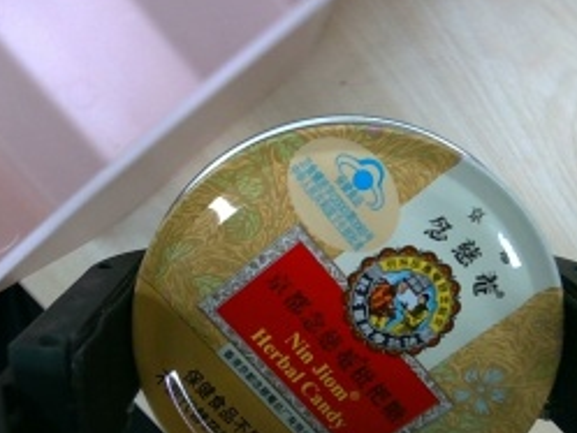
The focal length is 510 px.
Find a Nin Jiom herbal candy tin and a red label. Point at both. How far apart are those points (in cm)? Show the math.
Nin Jiom herbal candy tin: at (348, 309), depth ≈ 6.8 cm
Red label: at (362, 392), depth ≈ 7.0 cm
Gap across the image ≈ 1.2 cm
Depth gap = 7.0 − 6.8 = 0.2 cm
Total distance = √(gap across the image² + depth gap²) = √(1.2² + 0.2²) = 1.2 cm
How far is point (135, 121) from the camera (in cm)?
22.1
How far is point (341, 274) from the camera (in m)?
0.067
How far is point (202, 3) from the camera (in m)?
0.212
